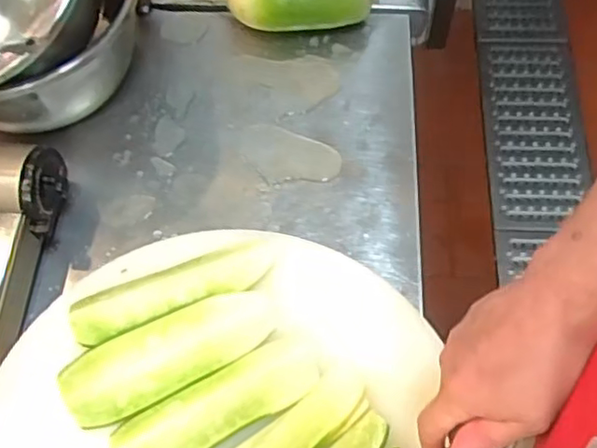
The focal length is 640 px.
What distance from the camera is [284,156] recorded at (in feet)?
2.307

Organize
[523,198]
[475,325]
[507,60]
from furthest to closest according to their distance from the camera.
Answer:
[507,60], [523,198], [475,325]

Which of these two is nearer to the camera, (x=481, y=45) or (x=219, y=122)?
(x=219, y=122)

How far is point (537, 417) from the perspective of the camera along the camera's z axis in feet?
1.233

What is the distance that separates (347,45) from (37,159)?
377 mm

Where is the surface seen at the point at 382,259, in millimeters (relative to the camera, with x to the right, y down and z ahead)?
(85, 35, 641)

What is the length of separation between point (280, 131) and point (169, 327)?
274 millimetres

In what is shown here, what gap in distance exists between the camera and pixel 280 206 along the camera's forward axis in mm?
670

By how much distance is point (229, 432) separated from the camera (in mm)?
515

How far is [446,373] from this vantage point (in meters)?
0.407

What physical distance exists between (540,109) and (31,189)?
140.6 centimetres

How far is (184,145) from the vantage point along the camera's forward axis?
0.715 meters

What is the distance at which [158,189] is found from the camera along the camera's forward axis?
692 millimetres

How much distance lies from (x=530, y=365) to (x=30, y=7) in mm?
646

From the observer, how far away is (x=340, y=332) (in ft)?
1.808

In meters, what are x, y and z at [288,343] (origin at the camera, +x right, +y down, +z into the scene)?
(-0.008, 0.102, 0.545)

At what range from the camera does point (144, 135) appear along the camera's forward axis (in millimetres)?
724

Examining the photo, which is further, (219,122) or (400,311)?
(219,122)

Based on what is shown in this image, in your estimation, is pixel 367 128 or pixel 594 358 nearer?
pixel 594 358

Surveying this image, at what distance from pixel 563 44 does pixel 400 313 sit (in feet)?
5.033

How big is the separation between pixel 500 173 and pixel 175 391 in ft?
4.101

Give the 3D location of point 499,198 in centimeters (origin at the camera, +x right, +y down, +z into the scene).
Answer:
(49.2, -6.3, 155.9)

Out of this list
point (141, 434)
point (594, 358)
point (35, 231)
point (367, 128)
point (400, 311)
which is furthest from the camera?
point (367, 128)
